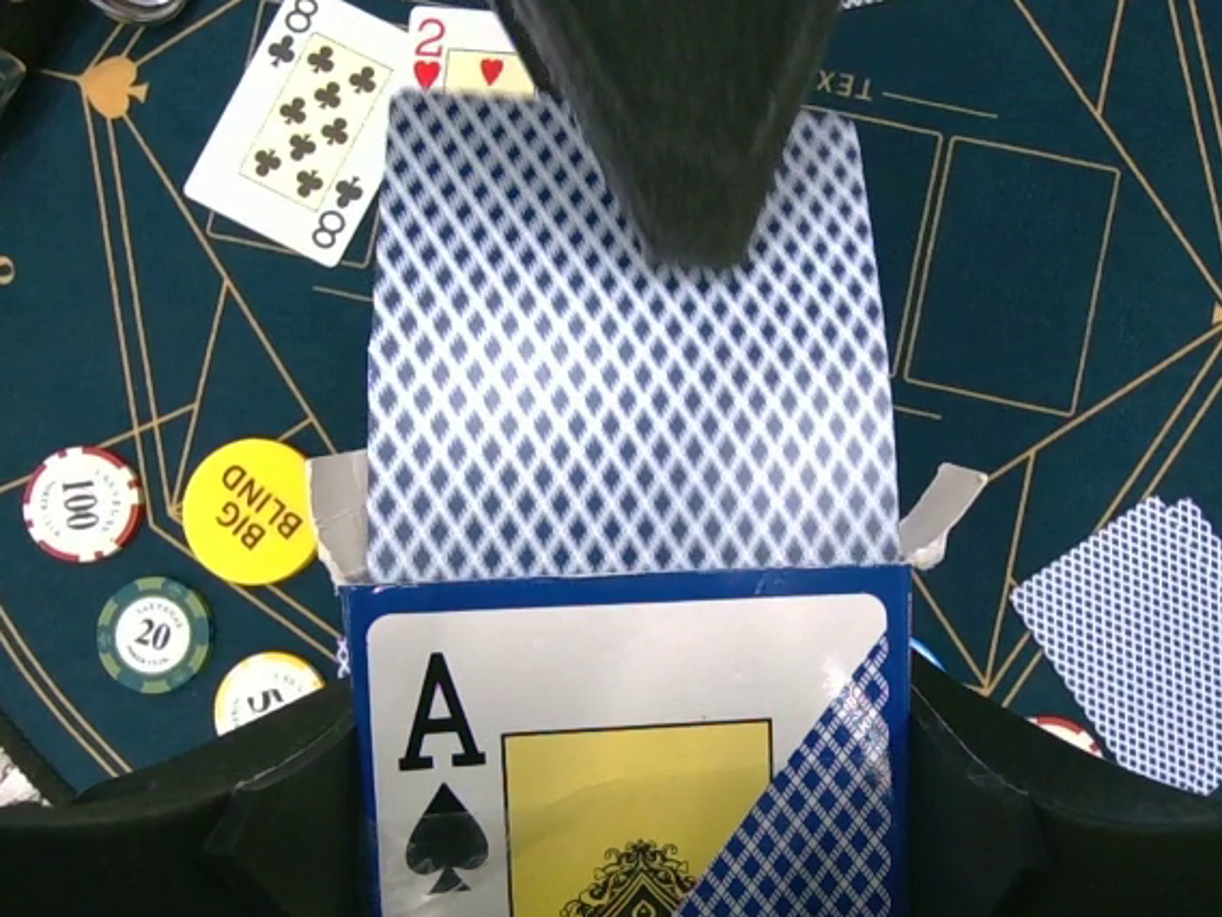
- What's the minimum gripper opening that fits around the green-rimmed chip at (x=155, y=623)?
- 4.0 cm
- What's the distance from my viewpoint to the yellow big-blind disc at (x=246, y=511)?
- 28.9 cm
